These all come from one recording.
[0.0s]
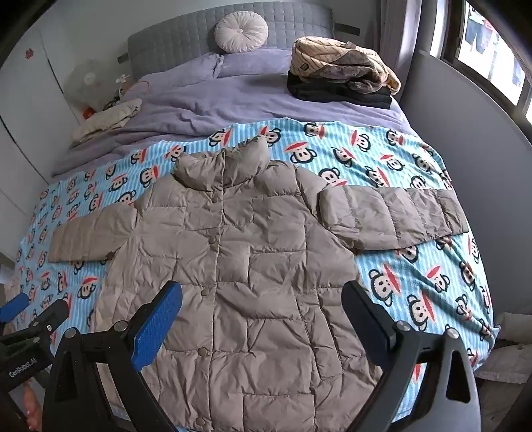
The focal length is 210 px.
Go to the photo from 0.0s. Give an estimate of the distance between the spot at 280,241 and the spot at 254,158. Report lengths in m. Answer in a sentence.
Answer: From the spot at 280,241 to the spot at 254,158 it is 0.193 m.
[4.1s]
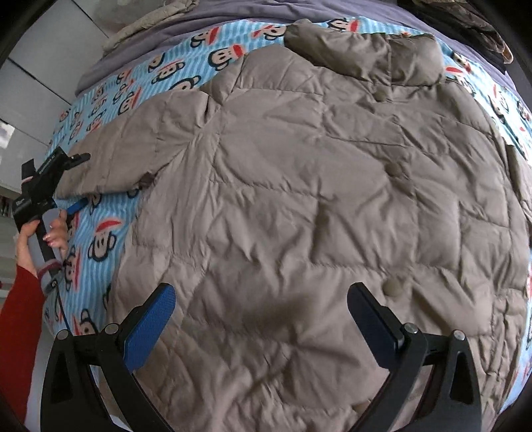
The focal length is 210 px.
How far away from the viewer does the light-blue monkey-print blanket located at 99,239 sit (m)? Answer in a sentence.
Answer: In camera coordinates, the light-blue monkey-print blanket located at 99,239 has a depth of 0.262 m.
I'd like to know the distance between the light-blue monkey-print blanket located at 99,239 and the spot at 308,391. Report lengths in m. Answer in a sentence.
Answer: In the real scene, the light-blue monkey-print blanket located at 99,239 and the spot at 308,391 are separated by 0.358 m, point to point.
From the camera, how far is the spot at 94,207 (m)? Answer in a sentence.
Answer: From the viewpoint of this photo, the spot at 94,207 is 0.284 m away.
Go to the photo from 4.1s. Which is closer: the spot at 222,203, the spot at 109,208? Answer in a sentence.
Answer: The spot at 222,203 and the spot at 109,208 differ in depth, and the closer of them is the spot at 222,203.
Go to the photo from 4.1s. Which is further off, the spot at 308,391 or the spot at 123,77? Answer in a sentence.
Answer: Ranking the spot at 308,391 and the spot at 123,77 by depth, the farther comes out as the spot at 123,77.
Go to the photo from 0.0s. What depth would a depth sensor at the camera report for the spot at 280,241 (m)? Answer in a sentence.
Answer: The spot at 280,241 appears at a camera distance of 0.365 m.
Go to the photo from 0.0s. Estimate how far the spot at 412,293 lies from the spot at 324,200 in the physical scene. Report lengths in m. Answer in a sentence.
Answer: The Euclidean distance from the spot at 324,200 to the spot at 412,293 measures 0.268 m.
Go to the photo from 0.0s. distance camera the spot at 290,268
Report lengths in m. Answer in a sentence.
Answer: The z-distance from the camera to the spot at 290,268 is 0.336 m.
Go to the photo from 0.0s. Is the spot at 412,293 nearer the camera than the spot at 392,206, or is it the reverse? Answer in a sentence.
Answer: Of the spot at 412,293 and the spot at 392,206, the lower depth value goes to the spot at 412,293.
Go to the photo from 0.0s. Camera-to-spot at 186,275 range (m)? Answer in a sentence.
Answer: The distance from the camera to the spot at 186,275 is 0.345 m.
